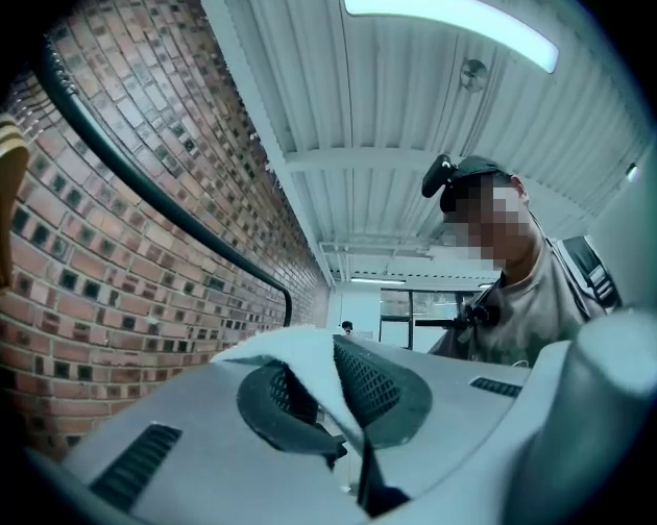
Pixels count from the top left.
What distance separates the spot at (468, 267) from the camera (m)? 3.271 m
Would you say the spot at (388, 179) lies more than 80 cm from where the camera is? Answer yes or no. Yes
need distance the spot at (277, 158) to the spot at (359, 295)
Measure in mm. 3650 mm
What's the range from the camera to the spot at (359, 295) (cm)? 409.1 cm
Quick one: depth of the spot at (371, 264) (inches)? 144.3 in
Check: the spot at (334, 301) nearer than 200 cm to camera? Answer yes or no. No
